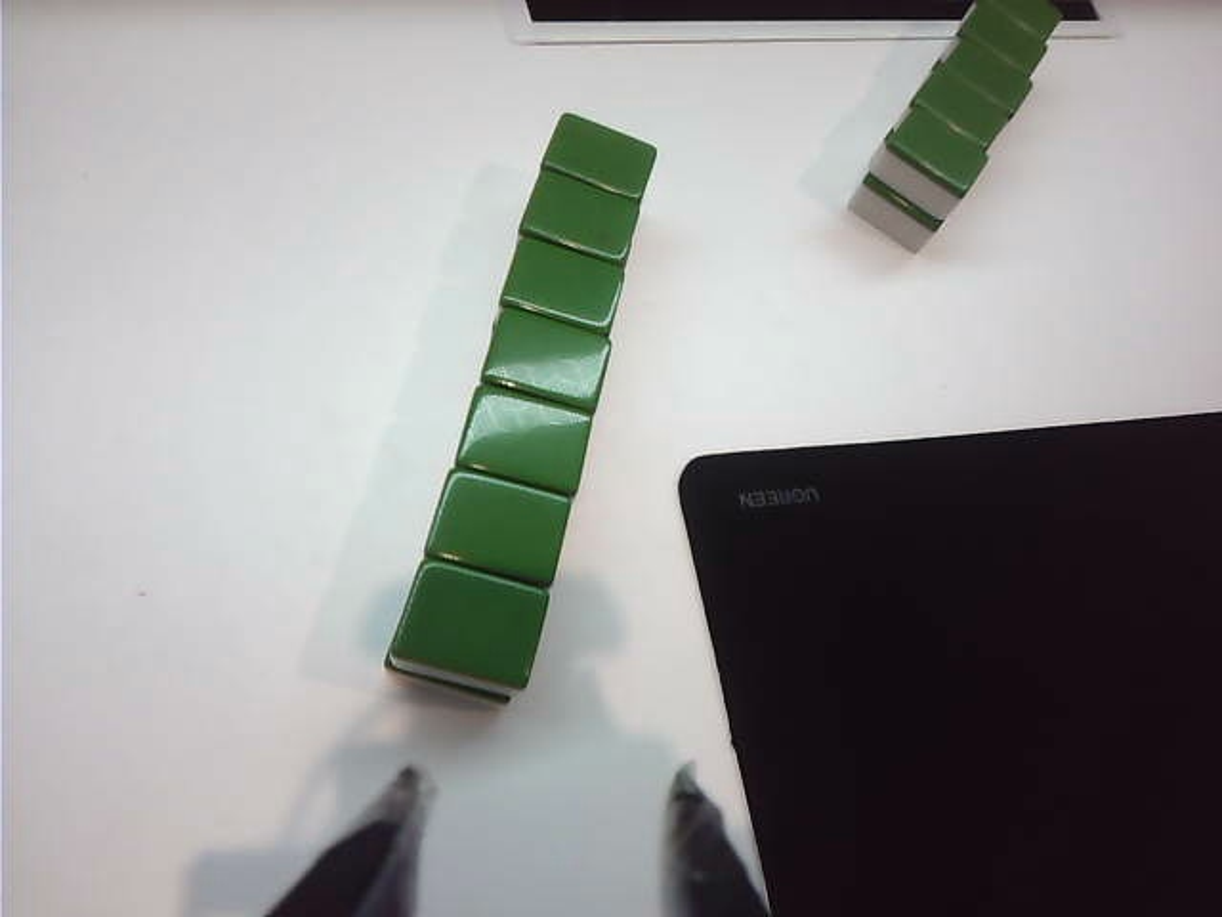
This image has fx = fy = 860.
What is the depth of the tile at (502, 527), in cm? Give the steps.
Physical size ≈ 4.2 cm
Endpoints: (435, 510), (559, 542)
Size in pixels = √((559 − 435)² + (542 − 510)²) = 128 px
Depth = focal length × physical size / size in pixels = 860 × 4.2 / 128 = 28.2 cm
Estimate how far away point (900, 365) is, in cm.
41.1
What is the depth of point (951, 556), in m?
0.37
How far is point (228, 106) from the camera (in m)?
0.39
